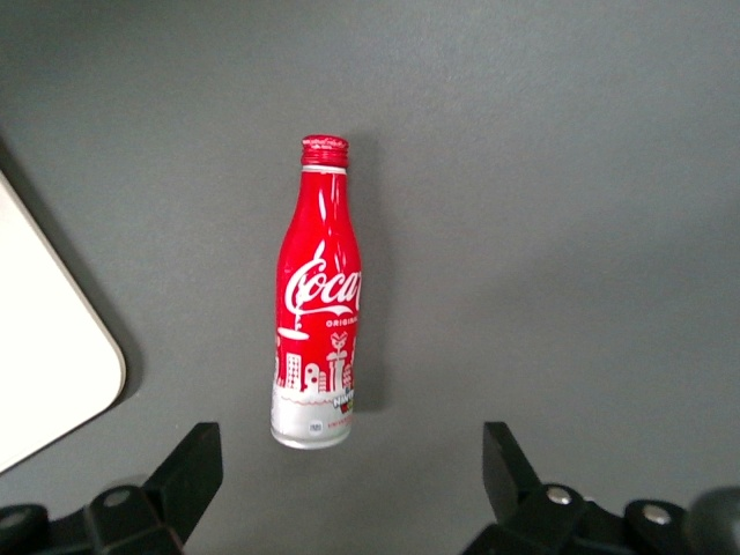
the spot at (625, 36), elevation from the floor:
0.0 cm.
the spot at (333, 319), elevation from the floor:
4.8 cm.
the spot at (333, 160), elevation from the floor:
3.6 cm.
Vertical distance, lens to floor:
29.8 cm.
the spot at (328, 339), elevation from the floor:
4.8 cm.
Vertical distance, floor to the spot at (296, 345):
5.1 cm.
